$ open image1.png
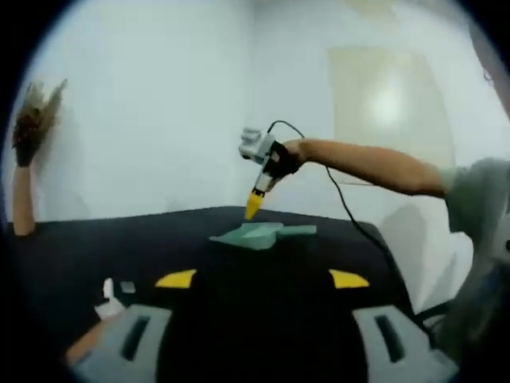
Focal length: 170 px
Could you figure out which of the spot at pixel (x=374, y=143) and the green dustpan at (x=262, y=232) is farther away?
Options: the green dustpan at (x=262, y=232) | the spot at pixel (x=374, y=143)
the spot at pixel (x=374, y=143)
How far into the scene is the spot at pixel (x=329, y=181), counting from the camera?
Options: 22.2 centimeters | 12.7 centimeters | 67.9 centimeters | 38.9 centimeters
67.9 centimeters
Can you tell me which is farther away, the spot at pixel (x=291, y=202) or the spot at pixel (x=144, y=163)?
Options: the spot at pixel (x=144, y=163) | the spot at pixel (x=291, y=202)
the spot at pixel (x=291, y=202)
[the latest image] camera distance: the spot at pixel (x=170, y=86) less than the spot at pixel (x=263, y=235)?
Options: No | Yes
No
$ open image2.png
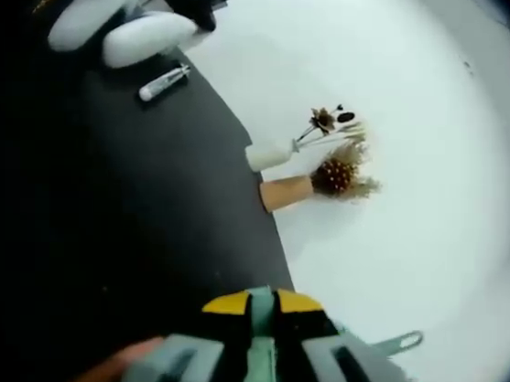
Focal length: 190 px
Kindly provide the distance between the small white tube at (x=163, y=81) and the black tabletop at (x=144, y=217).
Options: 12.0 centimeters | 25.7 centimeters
12.0 centimeters
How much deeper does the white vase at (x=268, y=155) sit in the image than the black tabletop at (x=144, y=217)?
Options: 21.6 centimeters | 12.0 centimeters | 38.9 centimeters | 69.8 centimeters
38.9 centimeters
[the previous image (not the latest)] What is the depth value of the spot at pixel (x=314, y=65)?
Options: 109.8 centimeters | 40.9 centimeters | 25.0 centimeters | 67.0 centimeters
67.0 centimeters
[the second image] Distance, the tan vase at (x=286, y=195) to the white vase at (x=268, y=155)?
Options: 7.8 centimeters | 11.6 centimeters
11.6 centimeters
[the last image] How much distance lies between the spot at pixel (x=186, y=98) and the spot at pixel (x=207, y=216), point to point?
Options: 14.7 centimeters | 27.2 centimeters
14.7 centimeters
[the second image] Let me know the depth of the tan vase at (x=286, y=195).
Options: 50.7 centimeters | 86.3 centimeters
50.7 centimeters
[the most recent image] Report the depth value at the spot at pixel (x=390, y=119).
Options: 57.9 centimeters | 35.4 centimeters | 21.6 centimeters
57.9 centimeters
